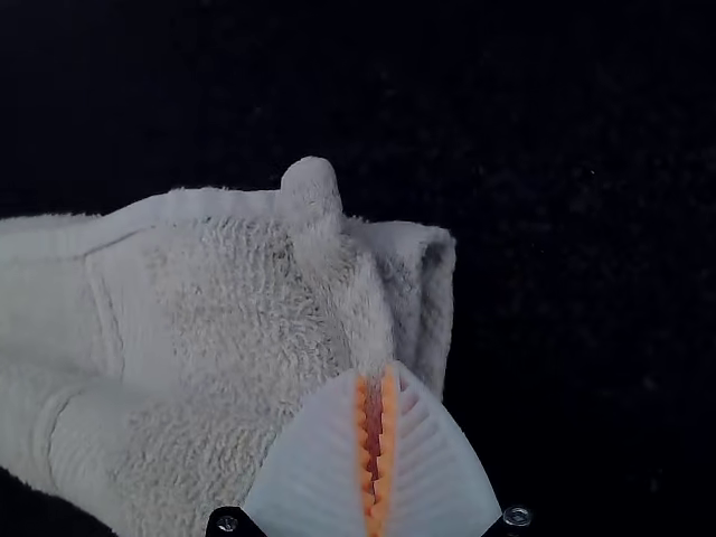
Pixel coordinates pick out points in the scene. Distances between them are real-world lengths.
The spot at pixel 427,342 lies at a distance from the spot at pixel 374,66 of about 7.6 centimeters.
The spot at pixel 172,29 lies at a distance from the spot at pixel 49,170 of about 7.4 centimeters.
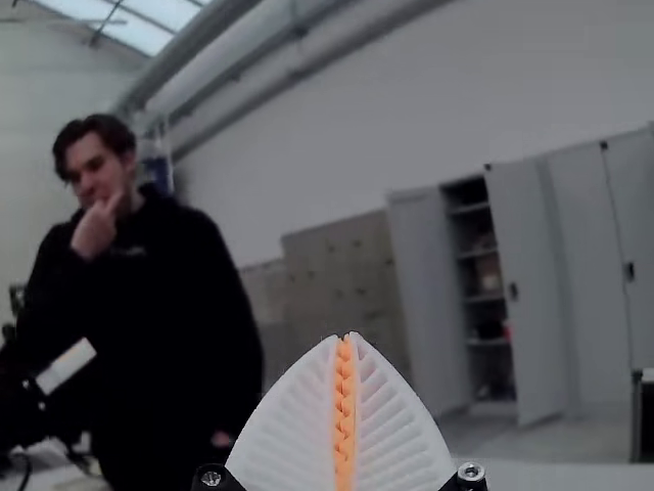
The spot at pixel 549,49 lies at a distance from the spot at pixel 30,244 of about 452.7 centimeters.
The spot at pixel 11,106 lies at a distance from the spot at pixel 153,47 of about 200.6 centimeters.
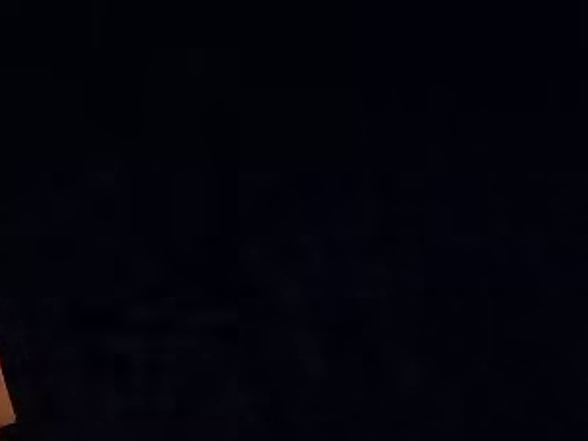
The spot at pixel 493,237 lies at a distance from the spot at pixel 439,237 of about 1.2 centimeters.
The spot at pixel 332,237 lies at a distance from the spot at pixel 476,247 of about 3.2 centimeters.
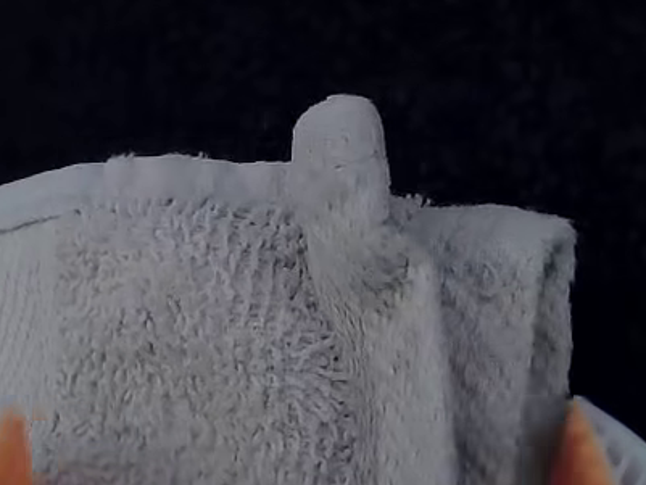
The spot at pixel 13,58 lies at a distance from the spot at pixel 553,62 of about 11.1 centimeters.
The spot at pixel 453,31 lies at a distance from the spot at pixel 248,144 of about 3.9 centimeters.
